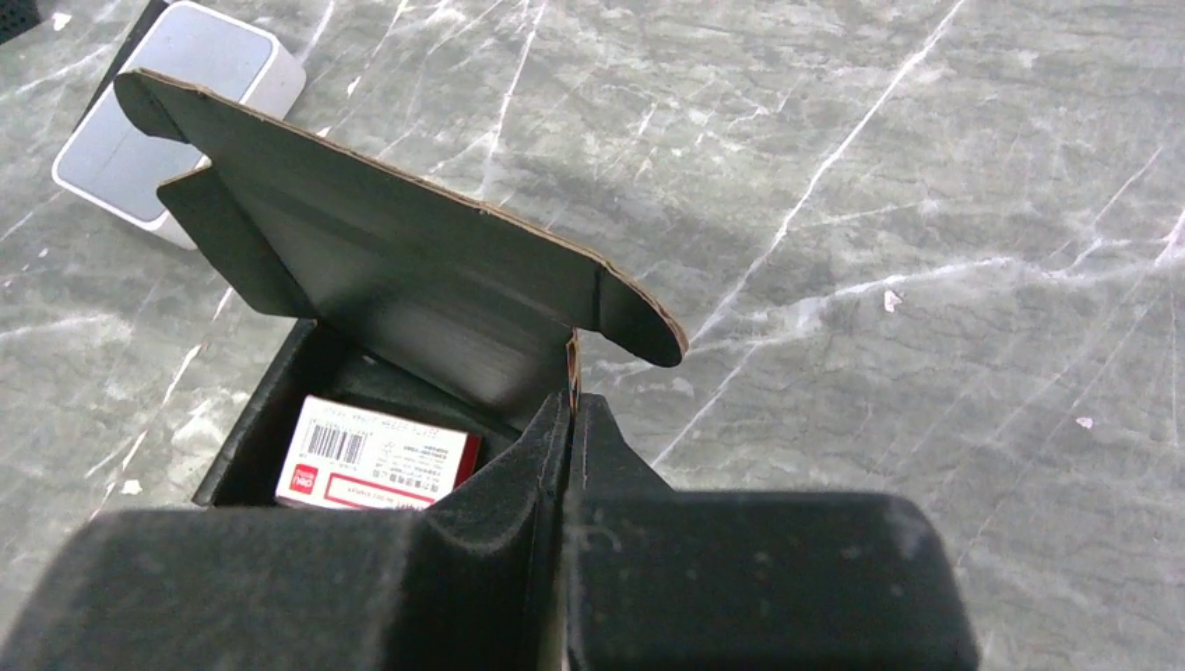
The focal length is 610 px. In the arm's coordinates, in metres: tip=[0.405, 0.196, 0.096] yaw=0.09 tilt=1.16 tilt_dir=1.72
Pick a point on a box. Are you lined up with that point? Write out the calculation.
Box: pixel (442, 297)
Spot straight below the gripper: (620, 445)
Gap right in the picture ≈ -0.036 m
Gap up in the picture ≈ 0.030 m
Picture right, in the arm's axes = (cos(yaw), sin(yaw)) = (cos(0.09), sin(0.09)) = (0.996, 0.090)
Picture up, in the arm's axes = (-sin(yaw), cos(yaw)) = (-0.090, 0.996)
Move = gap right × picture right + gap up × picture up = -0.036 × (0.996, 0.090) + 0.030 × (-0.090, 0.996) = (-0.039, 0.027) m
New position = tip + move = (0.405, 0.196) + (-0.039, 0.027) = (0.366, 0.223) m
Length of the move = √((-0.039)² + 0.027²) = 0.047 m
Lined up (within 0.02 m)? 0.047 ≥ 0.02, so no
